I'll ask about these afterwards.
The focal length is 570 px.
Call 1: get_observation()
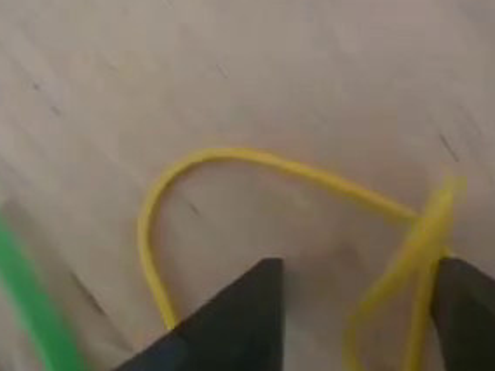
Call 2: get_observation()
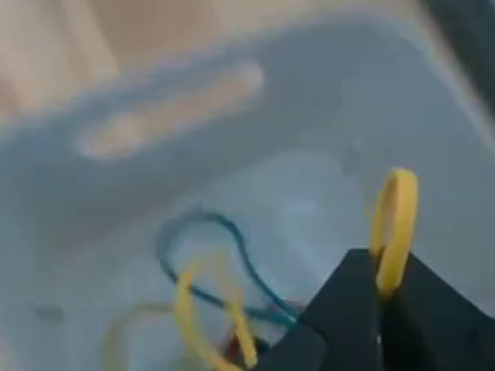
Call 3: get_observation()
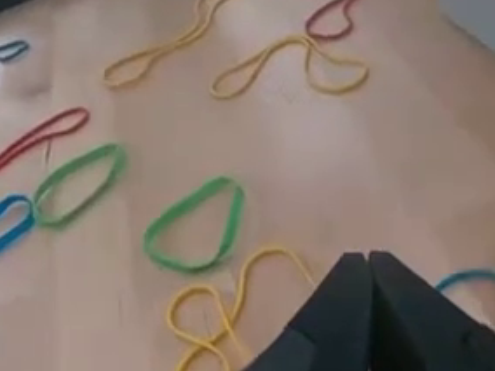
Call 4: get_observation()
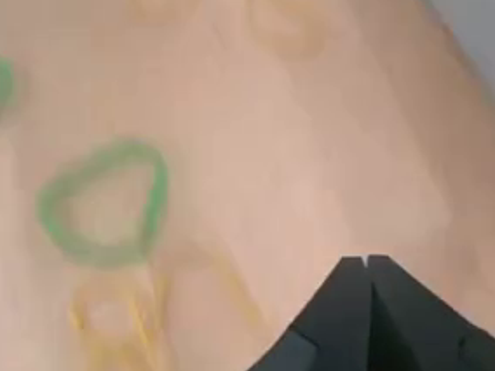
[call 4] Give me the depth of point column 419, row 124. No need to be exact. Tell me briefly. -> 0.28 m from the camera.
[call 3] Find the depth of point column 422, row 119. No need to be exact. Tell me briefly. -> Point column 422, row 119 sits about 0.31 m away.
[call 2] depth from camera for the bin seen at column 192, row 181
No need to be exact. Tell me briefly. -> Approximately 0.21 m.
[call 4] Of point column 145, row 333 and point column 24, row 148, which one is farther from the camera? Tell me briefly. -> The more distant is point column 24, row 148.
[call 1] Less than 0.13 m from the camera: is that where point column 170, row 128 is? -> Yes
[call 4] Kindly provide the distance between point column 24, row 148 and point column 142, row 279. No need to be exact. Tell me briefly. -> Estimated: 0.09 m.
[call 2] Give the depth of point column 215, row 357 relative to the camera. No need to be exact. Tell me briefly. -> It's roughly 0.19 m from the lens.
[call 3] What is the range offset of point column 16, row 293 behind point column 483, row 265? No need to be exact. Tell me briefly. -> Point column 16, row 293 sits 0.09 m further back.
